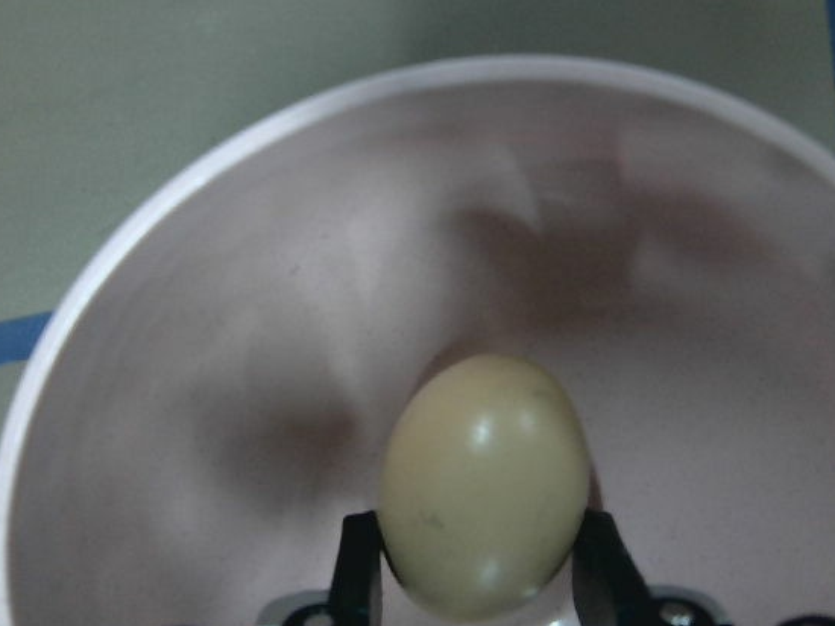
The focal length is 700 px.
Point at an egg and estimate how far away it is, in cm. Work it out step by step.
Position in the image: (485, 483)
Edge pixels: (462, 620), (506, 356)
Apparent size = sqrt((506 - 462)**2 + (620 - 356)**2) = 268 px
True size ~ 5.2 cm
Depth = focal length * true size / apparent size = 700 * 5.2 / 268 = 13.6 cm
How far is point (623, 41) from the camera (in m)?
0.159
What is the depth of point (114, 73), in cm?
15.6
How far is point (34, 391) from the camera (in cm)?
9.4
